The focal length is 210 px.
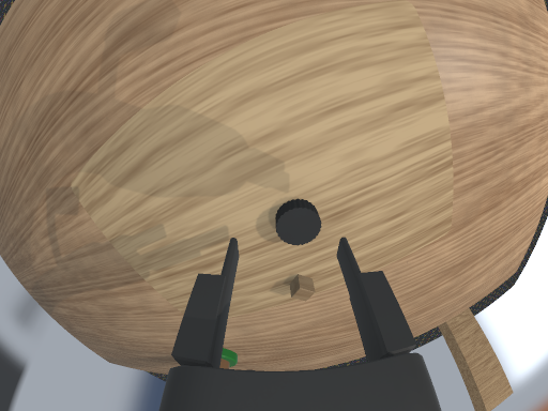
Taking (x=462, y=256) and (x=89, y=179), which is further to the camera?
(x=462, y=256)

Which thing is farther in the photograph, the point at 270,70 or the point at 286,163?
the point at 286,163

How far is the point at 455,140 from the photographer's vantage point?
6.97 inches

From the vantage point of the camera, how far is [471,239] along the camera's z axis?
0.835 ft

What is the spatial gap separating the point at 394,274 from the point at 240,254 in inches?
8.94

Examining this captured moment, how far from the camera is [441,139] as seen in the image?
17.7 centimetres

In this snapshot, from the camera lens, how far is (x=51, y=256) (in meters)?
0.256

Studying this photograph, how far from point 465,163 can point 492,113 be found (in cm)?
8.8

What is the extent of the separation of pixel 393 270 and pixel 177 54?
1.200ft

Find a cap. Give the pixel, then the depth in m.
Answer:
[298, 222], 0.201 m

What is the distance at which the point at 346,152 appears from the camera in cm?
18.7

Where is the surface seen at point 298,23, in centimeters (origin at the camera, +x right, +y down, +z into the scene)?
(2.0, -14.9, 13.0)

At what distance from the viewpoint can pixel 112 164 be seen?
182 millimetres

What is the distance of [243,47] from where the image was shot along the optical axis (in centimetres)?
14.0

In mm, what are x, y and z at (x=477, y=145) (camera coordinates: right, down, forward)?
(261, -77, 177)

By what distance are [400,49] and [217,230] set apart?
0.262 metres

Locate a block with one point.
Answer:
(302,288)

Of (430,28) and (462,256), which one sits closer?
(430,28)

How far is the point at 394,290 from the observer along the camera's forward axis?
11.65 inches
